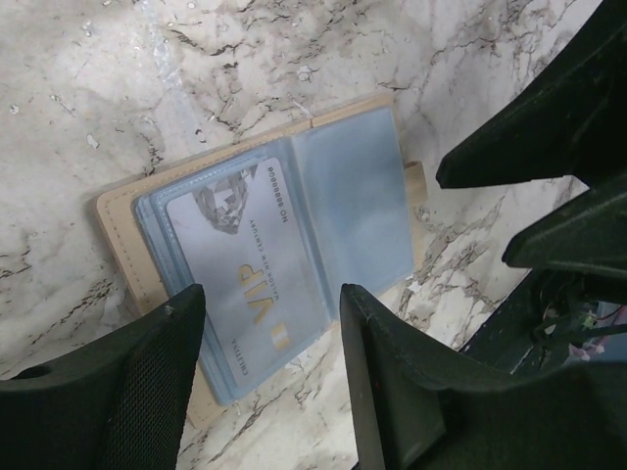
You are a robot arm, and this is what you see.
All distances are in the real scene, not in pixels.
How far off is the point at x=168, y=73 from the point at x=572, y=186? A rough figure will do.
39 cm
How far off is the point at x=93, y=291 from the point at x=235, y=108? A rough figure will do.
9 cm
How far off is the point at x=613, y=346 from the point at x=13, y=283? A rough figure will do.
62 cm
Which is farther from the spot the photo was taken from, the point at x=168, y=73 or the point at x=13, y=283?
the point at x=168, y=73
